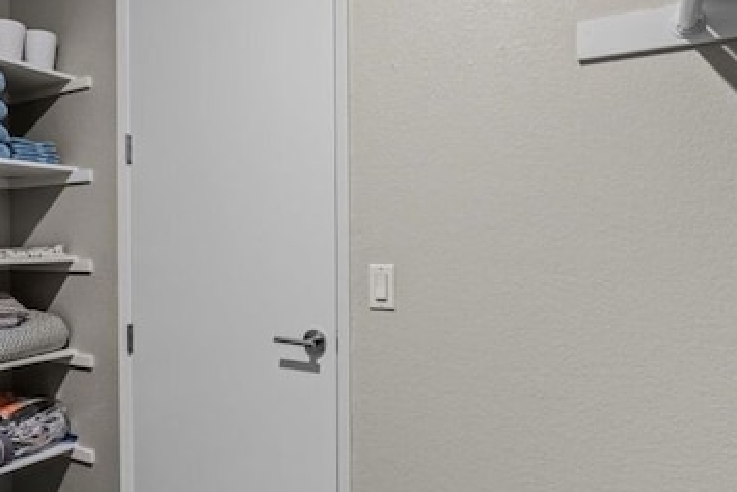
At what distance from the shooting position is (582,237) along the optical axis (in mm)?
1550

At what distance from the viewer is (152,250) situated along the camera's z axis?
2.11m

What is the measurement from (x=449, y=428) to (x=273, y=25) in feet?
4.01

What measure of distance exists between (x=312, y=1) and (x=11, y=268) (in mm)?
1596

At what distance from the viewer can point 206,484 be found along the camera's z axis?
2026mm

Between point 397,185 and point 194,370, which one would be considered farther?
point 194,370

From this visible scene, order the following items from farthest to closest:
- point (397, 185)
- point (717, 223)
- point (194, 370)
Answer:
point (194, 370) → point (397, 185) → point (717, 223)

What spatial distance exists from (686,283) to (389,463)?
83 cm

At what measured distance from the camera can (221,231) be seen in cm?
198

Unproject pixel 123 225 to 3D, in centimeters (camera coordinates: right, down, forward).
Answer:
(-85, -7, 214)

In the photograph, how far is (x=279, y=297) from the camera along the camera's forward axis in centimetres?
190

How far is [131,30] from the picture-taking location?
7.00 ft

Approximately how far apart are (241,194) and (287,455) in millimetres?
791

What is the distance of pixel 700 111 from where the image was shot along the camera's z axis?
4.77 feet

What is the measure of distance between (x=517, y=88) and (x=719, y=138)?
1.37 ft

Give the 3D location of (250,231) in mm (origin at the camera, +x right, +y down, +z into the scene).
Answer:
(-366, -44, 1937)

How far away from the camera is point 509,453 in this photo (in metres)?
1.62

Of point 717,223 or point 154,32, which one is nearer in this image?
point 717,223

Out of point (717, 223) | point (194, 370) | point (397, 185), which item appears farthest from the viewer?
point (194, 370)

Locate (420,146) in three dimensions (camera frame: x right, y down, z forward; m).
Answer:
(0.12, -0.26, 1.70)

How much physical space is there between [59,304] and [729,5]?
2.19 m

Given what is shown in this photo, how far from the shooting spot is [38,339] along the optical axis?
2131 mm

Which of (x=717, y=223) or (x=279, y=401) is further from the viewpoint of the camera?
(x=279, y=401)
